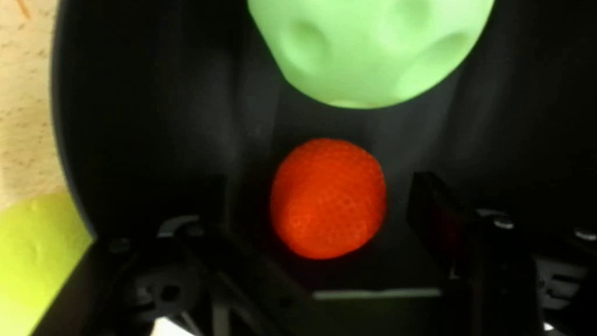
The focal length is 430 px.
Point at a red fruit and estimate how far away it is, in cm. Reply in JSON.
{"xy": [329, 198], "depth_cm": 14.1}
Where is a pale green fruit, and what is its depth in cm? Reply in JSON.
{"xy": [371, 37], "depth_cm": 9.5}
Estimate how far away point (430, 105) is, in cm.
16.9
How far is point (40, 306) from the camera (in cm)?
13.7
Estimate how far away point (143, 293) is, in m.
0.103
